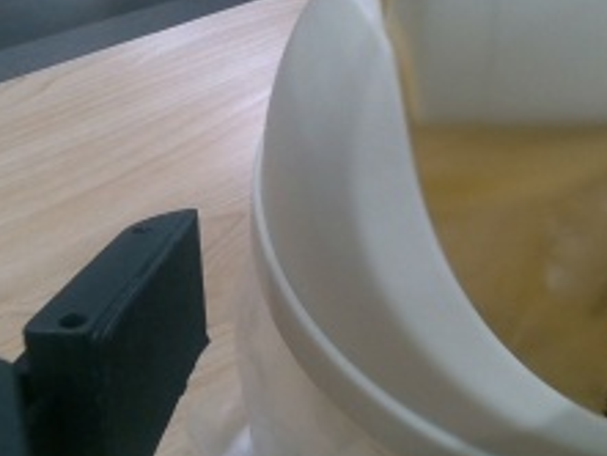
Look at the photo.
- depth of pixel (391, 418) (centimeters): 10
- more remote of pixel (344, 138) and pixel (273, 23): pixel (273, 23)
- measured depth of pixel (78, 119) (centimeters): 36
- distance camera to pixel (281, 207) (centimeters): 11
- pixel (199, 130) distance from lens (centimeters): 35
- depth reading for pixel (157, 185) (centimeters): 32
